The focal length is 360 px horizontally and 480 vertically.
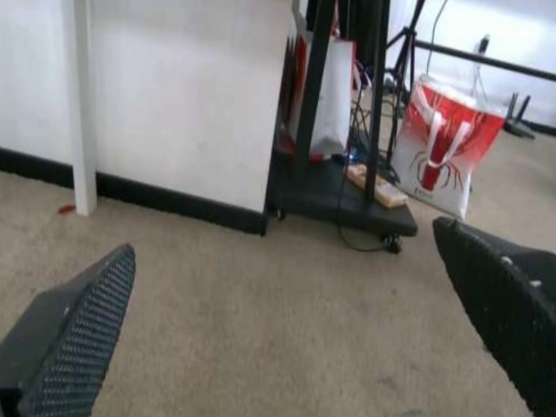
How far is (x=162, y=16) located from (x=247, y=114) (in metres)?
0.240

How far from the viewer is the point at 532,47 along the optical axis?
2.707m

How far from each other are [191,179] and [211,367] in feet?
1.297

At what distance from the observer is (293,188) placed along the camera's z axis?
98.2 cm

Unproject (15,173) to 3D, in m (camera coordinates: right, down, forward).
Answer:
(-0.670, -0.066, 0.872)

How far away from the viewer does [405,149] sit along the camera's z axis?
130.4 centimetres

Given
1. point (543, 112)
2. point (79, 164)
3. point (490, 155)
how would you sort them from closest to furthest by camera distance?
point (79, 164), point (490, 155), point (543, 112)

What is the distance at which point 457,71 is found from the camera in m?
2.744

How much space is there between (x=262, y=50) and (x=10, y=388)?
30.17 inches

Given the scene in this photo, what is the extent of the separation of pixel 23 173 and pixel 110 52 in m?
0.354

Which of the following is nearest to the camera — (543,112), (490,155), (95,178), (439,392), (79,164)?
(439,392)

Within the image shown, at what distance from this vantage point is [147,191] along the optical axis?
879 mm

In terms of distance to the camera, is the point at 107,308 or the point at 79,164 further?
the point at 79,164

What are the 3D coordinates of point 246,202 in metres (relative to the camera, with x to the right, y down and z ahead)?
(-0.078, -0.008, 0.895)

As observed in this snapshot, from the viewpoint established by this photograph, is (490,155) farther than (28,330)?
Yes

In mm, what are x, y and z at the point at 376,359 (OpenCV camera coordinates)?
(183, 213, 690)

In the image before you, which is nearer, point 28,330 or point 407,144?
point 28,330

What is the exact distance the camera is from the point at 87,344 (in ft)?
0.271

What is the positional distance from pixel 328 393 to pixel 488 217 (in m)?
1.040

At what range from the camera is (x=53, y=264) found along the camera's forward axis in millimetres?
676

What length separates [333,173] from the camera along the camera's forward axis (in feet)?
3.636

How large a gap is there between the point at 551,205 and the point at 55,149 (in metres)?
1.885

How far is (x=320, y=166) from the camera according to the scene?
1.127 m
